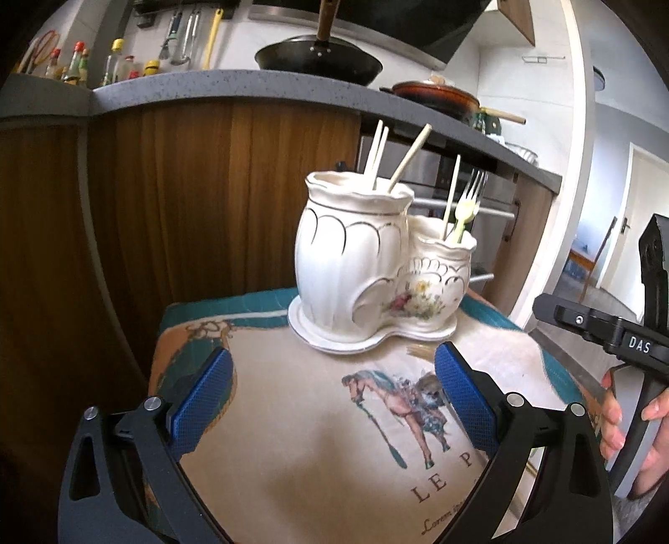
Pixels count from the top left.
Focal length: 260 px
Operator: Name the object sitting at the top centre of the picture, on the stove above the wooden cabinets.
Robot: a black frying pan
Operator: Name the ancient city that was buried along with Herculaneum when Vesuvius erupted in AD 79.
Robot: Pompeii
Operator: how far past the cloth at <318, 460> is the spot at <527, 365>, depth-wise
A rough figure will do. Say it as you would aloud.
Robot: Three inches
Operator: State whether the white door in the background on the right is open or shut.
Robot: open
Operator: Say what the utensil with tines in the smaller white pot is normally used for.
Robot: picking up and eating food
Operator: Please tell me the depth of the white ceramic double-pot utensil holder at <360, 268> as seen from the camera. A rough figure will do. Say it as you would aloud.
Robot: Seven inches
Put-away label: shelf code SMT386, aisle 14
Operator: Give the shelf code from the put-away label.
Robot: SMT386
